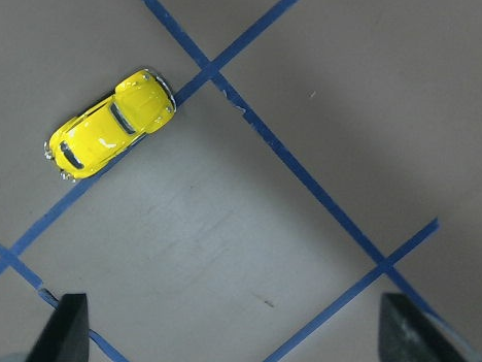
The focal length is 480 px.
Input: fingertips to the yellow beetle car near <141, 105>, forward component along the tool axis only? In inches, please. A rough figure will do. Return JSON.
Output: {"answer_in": 9}
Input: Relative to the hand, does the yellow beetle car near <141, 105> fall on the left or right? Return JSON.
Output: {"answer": "left"}
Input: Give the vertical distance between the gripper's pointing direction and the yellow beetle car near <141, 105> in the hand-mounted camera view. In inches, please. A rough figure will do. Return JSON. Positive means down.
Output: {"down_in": -2}
